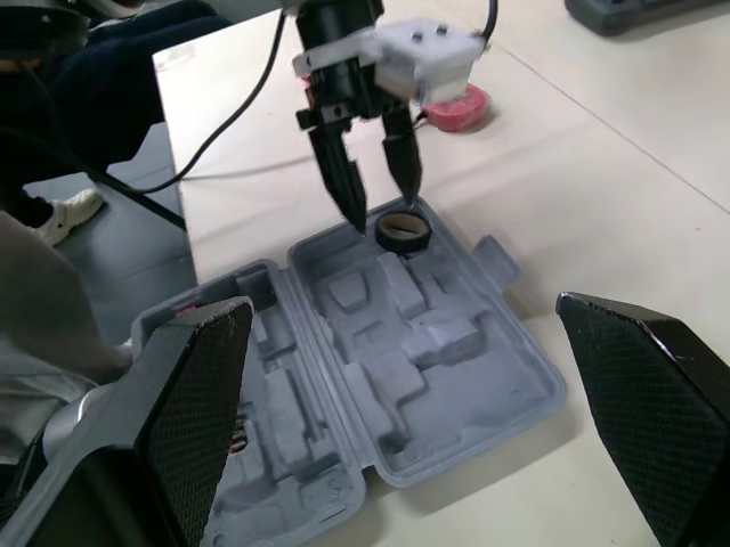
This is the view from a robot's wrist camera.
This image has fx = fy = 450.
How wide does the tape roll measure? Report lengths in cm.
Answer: ~4.5 cm.
